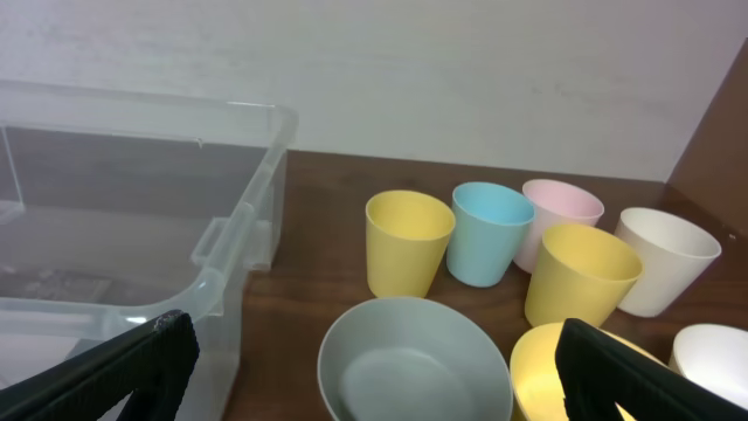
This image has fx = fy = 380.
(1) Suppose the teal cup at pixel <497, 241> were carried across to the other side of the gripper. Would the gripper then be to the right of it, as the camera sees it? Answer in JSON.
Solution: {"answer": "yes"}
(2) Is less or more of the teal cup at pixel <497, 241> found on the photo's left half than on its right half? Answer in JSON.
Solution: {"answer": "less"}
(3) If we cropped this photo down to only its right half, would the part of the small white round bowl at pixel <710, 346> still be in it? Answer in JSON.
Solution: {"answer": "yes"}
